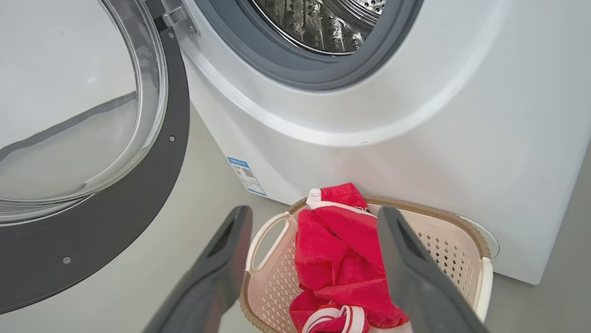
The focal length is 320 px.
[request] Taking depth into account, what's the distance between the blue label near (244, 176) and the clothes near (337, 254)?
(a) 17.9 centimetres (b) 37.8 centimetres (c) 4.0 centimetres (d) 8.5 centimetres
[reply] (b)
[request] How much distance separates the camera from the spot at (208, 159)?
(a) 208.2 centimetres (b) 104.7 centimetres
[reply] (b)
[request] Under 30 centimetres from the camera, the spot at (465, 262)?
(a) No (b) Yes
[reply] (a)
[request] How far does the camera sit from the blue label near (244, 176)?
(a) 164.9 centimetres (b) 75.4 centimetres (c) 360.3 centimetres
[reply] (b)
